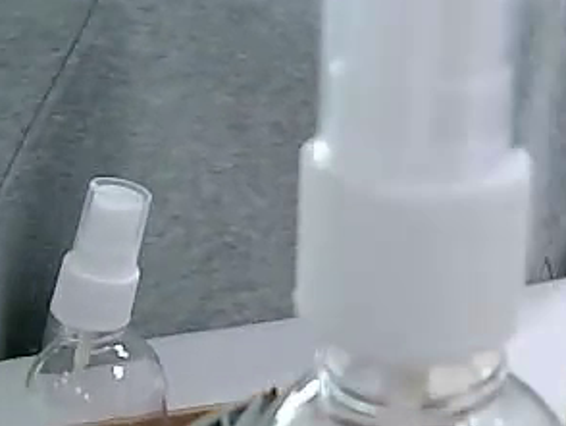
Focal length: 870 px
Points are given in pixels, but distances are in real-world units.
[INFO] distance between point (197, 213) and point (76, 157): 2.6 inches.
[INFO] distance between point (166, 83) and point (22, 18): 2.7 inches.
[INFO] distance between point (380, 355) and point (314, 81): 14.7 inches.
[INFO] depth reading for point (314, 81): 17.8 inches.
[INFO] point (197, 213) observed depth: 18.0 inches.
